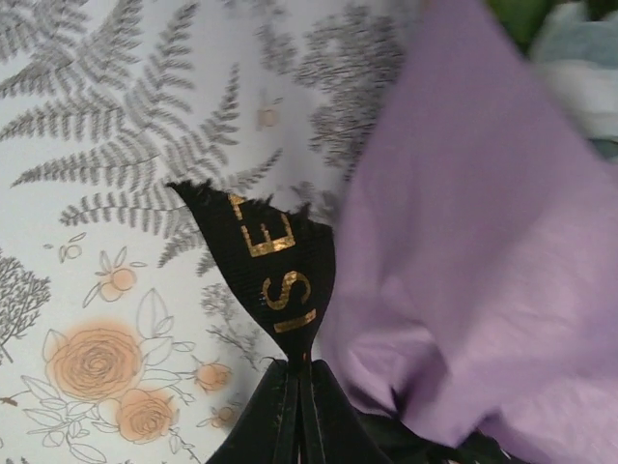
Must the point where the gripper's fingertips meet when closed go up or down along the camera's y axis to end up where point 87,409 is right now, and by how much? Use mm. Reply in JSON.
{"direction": "down", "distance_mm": 51}

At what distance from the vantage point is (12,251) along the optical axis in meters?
0.166

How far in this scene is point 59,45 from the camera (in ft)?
0.507

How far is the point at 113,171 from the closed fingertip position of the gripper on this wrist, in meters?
0.127

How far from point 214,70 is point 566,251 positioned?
15.0cm

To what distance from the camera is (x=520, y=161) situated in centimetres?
12.6

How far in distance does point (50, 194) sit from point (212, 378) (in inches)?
4.72

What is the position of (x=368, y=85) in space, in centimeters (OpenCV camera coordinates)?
(3.0, -7.3, 21.1)

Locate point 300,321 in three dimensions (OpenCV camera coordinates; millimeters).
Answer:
(-2, 19, 90)

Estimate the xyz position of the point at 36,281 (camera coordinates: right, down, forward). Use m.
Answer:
(-0.116, 0.021, 0.172)

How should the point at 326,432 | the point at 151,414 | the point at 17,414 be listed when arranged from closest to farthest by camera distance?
the point at 326,432
the point at 17,414
the point at 151,414

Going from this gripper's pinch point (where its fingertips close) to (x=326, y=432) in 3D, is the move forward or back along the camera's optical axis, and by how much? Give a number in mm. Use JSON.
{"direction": "back", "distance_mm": 34}

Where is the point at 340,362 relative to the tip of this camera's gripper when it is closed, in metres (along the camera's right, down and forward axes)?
(0.015, 0.022, 0.086)

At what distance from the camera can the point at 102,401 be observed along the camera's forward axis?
198 millimetres

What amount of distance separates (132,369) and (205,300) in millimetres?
48

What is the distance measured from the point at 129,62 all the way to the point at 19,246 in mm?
88

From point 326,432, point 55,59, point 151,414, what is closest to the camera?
point 326,432

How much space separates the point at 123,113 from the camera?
0.555 feet

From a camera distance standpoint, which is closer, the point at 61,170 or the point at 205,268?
the point at 61,170

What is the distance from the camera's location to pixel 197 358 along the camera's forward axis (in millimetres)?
212

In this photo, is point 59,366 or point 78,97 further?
point 59,366

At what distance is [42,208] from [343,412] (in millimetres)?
156

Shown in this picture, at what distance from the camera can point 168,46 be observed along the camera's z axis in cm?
17.0

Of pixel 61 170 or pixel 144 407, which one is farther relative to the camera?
pixel 144 407

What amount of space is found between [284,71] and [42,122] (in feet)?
0.340

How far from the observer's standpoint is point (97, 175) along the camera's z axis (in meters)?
0.171

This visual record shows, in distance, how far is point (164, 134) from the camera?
0.584 feet
